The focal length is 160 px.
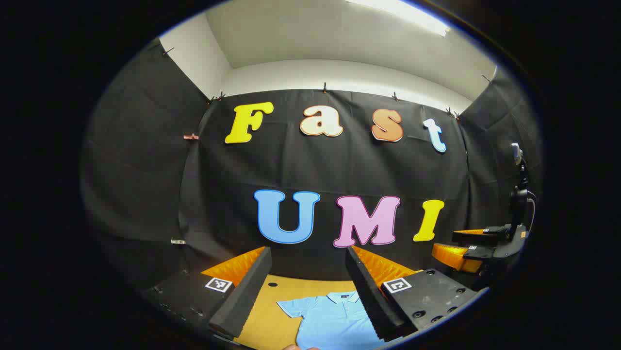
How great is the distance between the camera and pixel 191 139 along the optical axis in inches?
30.22

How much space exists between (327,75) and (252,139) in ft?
3.12

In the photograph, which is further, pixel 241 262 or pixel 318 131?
pixel 318 131

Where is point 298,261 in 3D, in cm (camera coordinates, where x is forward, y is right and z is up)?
(74.0, -6.8, -52.1)

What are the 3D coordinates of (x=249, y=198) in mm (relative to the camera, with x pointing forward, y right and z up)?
(770, -322, -121)

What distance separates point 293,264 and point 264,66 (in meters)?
1.96

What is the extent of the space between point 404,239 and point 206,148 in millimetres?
1381

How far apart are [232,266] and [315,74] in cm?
152.0

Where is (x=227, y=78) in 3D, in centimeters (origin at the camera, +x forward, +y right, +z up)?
(115.0, -88.9, 122.4)

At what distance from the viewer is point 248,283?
7.2 centimetres

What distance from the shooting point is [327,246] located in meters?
0.74

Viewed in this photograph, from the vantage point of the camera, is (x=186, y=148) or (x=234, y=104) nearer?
(x=186, y=148)

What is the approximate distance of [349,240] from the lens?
0.73 m

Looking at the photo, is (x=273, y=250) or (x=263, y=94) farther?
(x=263, y=94)

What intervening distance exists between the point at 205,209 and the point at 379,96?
4.592 ft

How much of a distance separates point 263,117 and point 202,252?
3.294 ft

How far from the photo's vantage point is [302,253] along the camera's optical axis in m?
0.74

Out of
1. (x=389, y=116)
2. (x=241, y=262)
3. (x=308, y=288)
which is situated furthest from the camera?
(x=389, y=116)

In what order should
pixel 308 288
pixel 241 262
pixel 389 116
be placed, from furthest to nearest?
pixel 389 116 > pixel 308 288 > pixel 241 262

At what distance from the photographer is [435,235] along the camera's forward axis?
0.71 m

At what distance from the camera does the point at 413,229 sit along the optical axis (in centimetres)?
72.6

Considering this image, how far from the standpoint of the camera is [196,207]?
0.72 meters

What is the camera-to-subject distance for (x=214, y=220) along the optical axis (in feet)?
2.49
